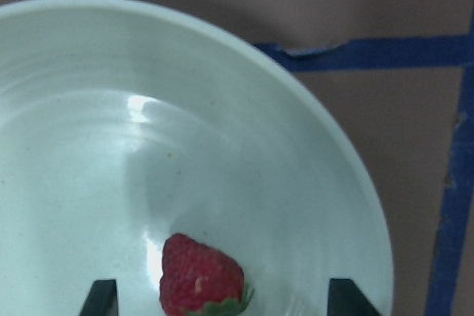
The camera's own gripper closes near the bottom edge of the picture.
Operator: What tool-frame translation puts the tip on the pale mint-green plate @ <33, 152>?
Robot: Move the gripper 6.9 cm to the left, 4.6 cm up and 2.6 cm forward.
